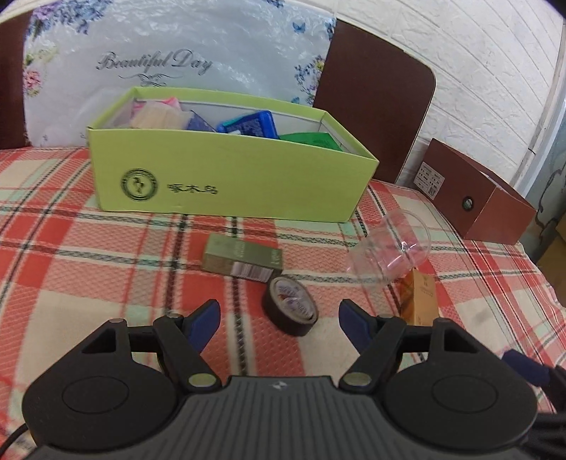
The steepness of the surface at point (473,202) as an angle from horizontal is 89 deg.
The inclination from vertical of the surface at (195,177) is 2 deg.
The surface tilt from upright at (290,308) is 88 deg.
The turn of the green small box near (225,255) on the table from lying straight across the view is 1 deg.
